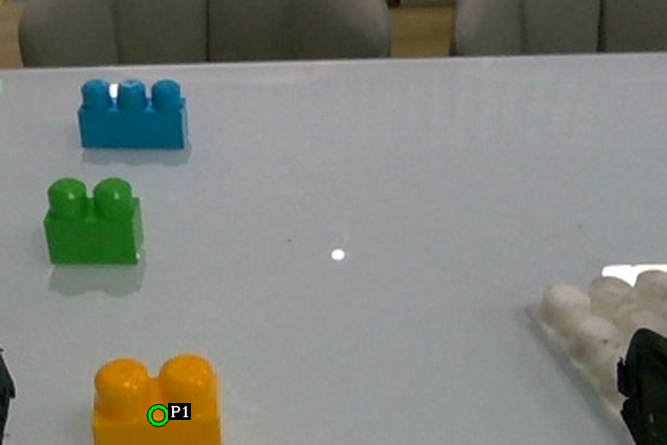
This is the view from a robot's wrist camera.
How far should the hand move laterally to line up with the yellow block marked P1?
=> Left: 4.1 centimeters.
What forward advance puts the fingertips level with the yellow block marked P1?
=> 18.9 centimeters.
